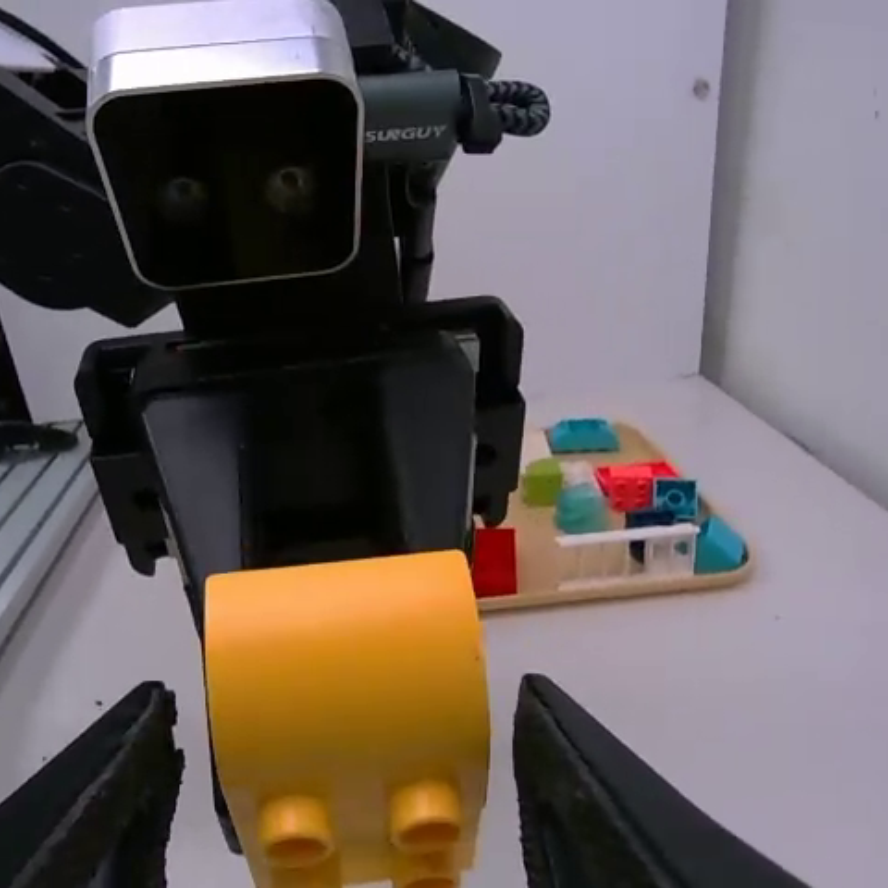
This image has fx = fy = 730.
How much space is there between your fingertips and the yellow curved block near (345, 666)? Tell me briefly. The gap from the gripper tips to the yellow curved block near (345, 666) is around 0.017m.
